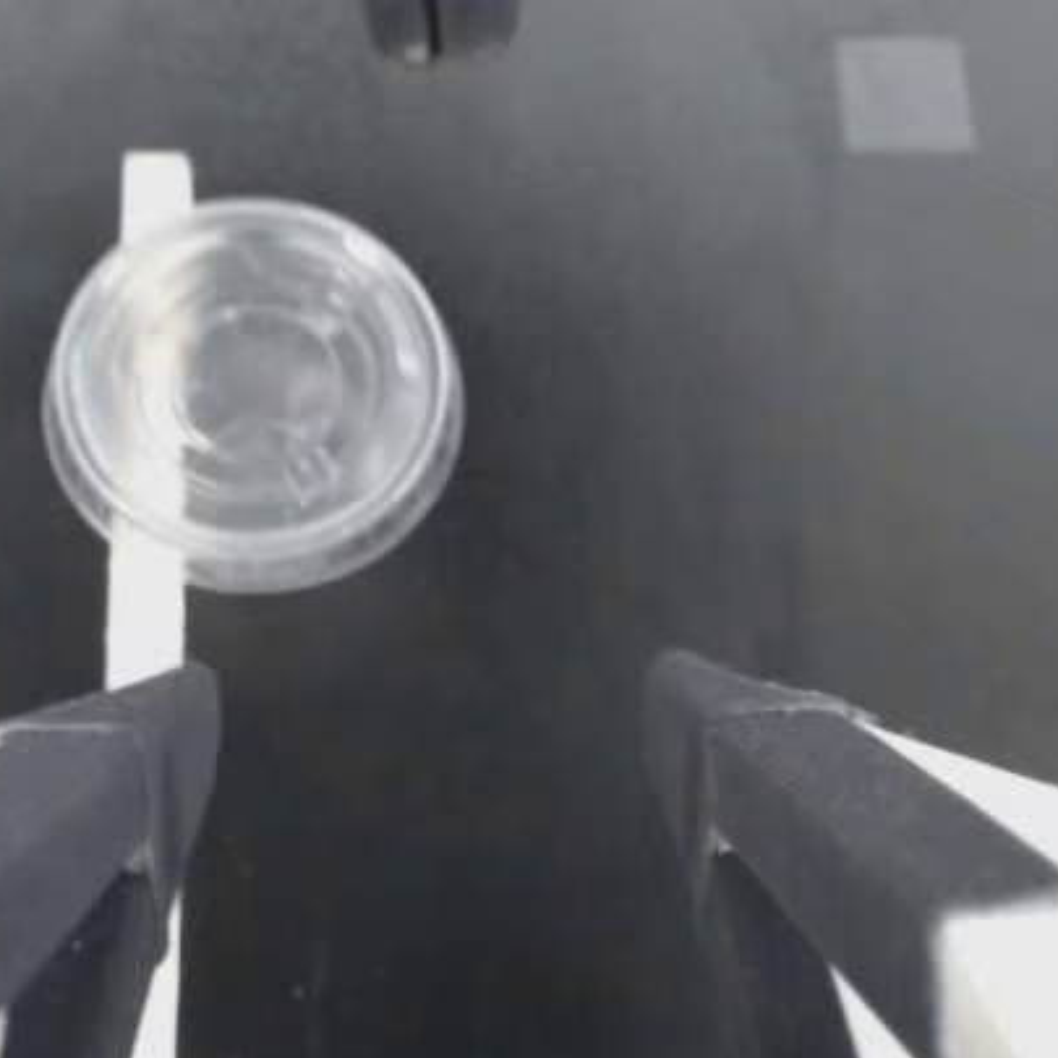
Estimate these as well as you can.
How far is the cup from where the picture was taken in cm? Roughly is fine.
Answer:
About 21 centimetres
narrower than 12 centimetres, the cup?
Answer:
Yep
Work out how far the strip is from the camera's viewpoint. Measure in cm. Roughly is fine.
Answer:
About 21 centimetres
